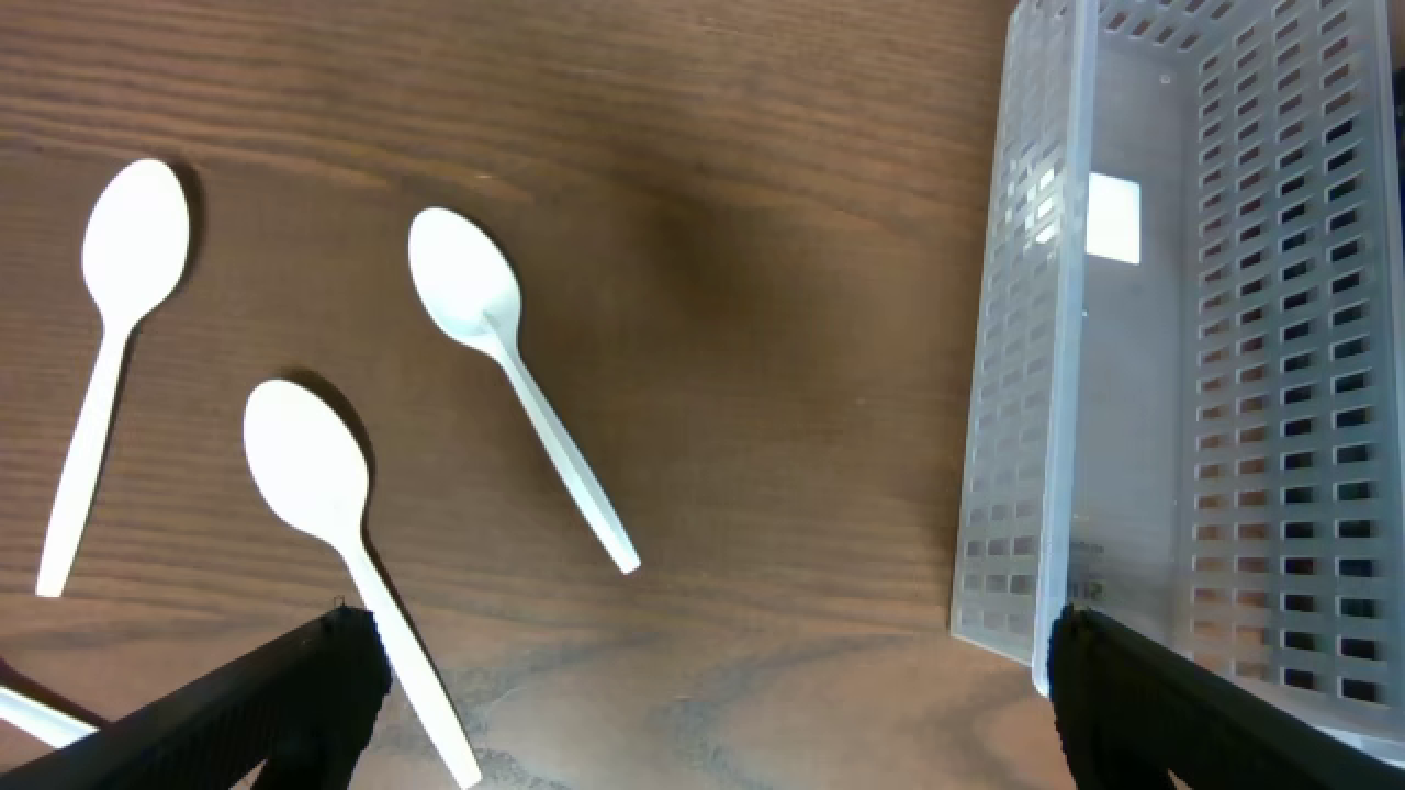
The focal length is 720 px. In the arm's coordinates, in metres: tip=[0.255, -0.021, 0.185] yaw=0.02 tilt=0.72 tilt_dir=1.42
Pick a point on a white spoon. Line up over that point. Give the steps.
White spoon: pixel (139, 222)
Spot straight below the gripper: (633, 600)
Error right in the picture ≈ -0.204 m
Error up in the picture ≈ 0.145 m
Picture right, in the arm's axes = (cos(yaw), sin(yaw)) = (cos(0.02), sin(0.02)) = (1.000, 0.020)
Picture up, in the arm's axes = (-sin(yaw), cos(yaw)) = (-0.020, 1.000)
Move = error right * picture right + error up * picture up = -0.204 * (1.000, 0.020) + 0.145 * (-0.020, 1.000) = (-0.207, 0.141) m
New position = tip + move = (0.255, -0.021) + (-0.207, 0.141) = (0.048, 0.120) m
Distance to move = sqrt((-0.207)^2 + 0.141^2) = 0.250 m
Lined up already (within 0.02 m)? 0.250 >= 0.02, so no
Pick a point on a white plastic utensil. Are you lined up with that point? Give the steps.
White plastic utensil: pixel (299, 446)
Spot straight below the gripper: (633, 600)
Error right in the picture ≈ -0.133 m
Error up in the picture ≈ 0.057 m
Picture right, in the arm's axes = (cos(yaw), sin(yaw)) = (cos(0.02), sin(0.02)) = (1.000, 0.020)
Picture up, in the arm's axes = (-sin(yaw), cos(yaw)) = (-0.020, 1.000)
Move = error right * picture right + error up * picture up = -0.133 * (1.000, 0.020) + 0.057 * (-0.020, 1.000) = (-0.134, 0.054) m
New position = tip + move = (0.255, -0.021) + (-0.134, 0.054) = (0.121, 0.033) m
Distance to move = sqrt((-0.134)^2 + 0.054^2) = 0.144 m
Lined up (within 0.02 m)? 0.144 >= 0.02, so no
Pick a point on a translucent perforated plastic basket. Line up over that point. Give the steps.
Translucent perforated plastic basket: pixel (1182, 490)
Spot straight below the gripper: (633, 600)
Error right in the picture ≈ 0.249 m
Error up in the picture ≈ 0.048 m
Picture right, in the arm's axes = (cos(yaw), sin(yaw)) = (cos(0.02), sin(0.02)) = (1.000, 0.020)
Picture up, in the arm's axes = (-sin(yaw), cos(yaw)) = (-0.020, 1.000)
Move = error right * picture right + error up * picture up = 0.249 * (1.000, 0.020) + 0.048 * (-0.020, 1.000) = (0.248, 0.053) m
New position = tip + move = (0.255, -0.021) + (0.248, 0.053) = (0.503, 0.032) m
Distance to move = sqrt(0.248^2 + 0.053^2) = 0.254 m
Lined up already (within 0.02 m)? 0.254 >= 0.02, so no
